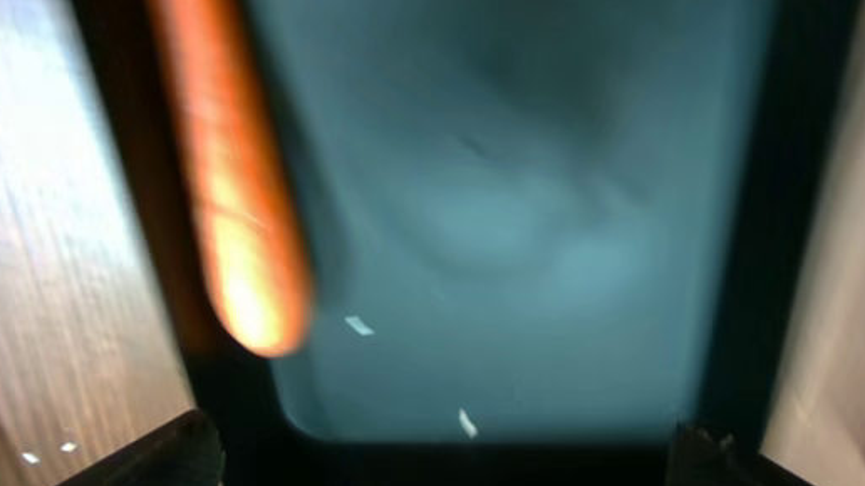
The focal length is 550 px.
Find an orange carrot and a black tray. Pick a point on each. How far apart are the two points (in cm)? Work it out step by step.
Orange carrot: pixel (227, 163), depth: about 16.7 cm
Black tray: pixel (763, 196), depth: about 17.4 cm
Offset across the image: about 17.0 cm
Depth offset = 17.4 - 16.7 = 0.7 cm
Total distance = sqrt(offset across the image^2 + depth offset^2) = sqrt(17.0^2 + 0.7^2) = 17.0 cm
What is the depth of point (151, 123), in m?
0.173
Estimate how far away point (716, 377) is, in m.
0.205
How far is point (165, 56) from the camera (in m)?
0.163
